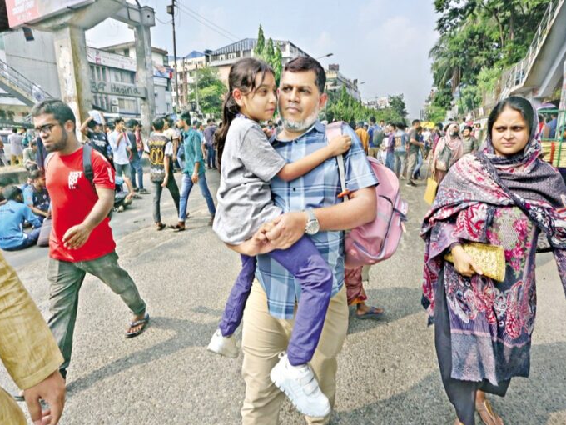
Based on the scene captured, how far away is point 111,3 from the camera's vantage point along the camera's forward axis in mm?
12773

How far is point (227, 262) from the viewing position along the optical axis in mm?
4703

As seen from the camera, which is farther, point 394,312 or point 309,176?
point 394,312

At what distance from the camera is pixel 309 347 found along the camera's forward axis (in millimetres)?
1430

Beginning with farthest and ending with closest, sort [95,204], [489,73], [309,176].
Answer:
[489,73] → [95,204] → [309,176]

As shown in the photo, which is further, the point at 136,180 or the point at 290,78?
the point at 136,180

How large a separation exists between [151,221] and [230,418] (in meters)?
5.35

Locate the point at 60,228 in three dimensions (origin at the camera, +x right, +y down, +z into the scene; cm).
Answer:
(-155, 11, 245)

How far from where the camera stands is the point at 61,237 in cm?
244

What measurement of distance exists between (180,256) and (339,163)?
3.92 metres

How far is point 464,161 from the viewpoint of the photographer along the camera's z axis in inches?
74.7

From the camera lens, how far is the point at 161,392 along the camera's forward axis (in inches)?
92.0

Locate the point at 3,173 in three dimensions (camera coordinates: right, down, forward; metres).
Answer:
(-8.91, -1.24, 11.28)

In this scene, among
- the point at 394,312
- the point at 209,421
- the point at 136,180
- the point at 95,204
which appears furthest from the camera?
the point at 136,180

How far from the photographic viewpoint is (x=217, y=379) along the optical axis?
246cm

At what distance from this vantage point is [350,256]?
1.64 m

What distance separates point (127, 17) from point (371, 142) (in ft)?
39.5

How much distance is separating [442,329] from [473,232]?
1.87 ft

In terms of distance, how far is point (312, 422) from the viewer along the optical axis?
1.92 meters

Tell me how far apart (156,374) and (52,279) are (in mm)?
972

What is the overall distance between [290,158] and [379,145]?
437 inches

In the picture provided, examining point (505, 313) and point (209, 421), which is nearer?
point (505, 313)

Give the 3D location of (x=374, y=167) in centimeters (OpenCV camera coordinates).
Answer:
(42, -21, 163)
